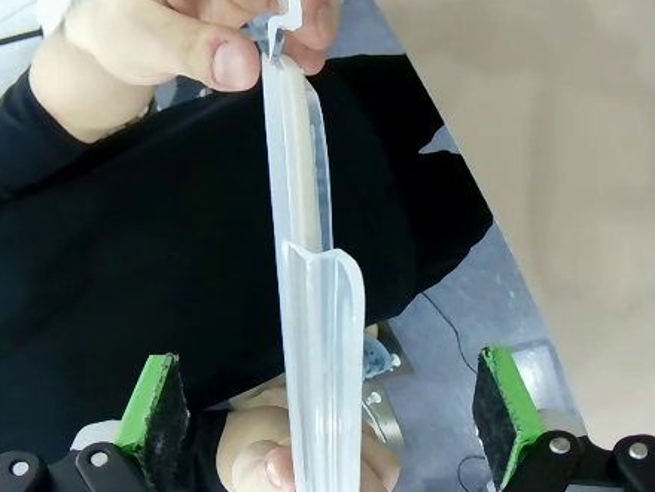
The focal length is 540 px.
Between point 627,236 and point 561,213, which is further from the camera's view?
point 561,213

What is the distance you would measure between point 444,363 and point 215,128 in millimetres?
1620

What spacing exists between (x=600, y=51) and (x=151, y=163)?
1.342 feet

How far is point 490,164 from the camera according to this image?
482 mm

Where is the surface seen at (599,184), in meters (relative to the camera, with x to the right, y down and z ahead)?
(0.223, -0.048, 0.403)

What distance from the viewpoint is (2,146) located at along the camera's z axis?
1.303ft

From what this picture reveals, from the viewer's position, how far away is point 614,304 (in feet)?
1.42

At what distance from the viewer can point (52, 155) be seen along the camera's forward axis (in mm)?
410

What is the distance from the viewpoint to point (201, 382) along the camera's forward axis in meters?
0.51

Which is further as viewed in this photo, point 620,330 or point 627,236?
point 620,330

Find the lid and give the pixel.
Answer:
(314, 343)

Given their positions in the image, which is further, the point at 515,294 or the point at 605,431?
the point at 515,294

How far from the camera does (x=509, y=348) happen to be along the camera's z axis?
1696 millimetres

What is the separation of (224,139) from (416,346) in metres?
1.65

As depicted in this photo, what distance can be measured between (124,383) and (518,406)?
429 millimetres

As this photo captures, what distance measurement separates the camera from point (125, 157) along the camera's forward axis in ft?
1.60

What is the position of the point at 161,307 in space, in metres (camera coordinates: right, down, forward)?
(-0.153, 0.058, 0.482)

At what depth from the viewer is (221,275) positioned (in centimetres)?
51.0
